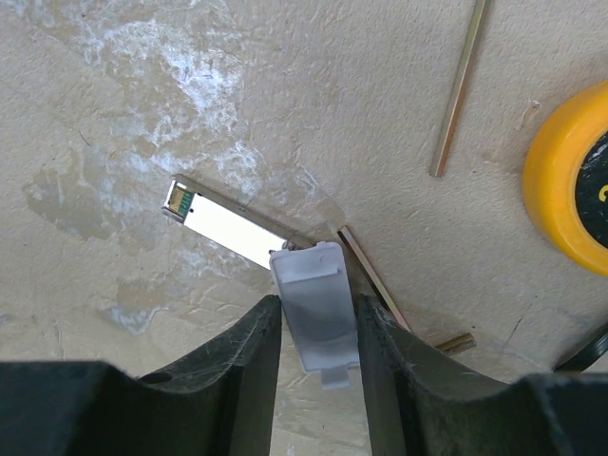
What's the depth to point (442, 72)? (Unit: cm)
12.3 centimeters.
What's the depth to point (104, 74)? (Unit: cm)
14.6 centimeters.
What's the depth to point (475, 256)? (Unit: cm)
13.7 centimeters.
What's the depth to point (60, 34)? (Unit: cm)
14.6 centimeters.
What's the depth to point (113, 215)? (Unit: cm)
16.2 centimeters.
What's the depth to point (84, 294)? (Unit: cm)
17.7 centimeters.
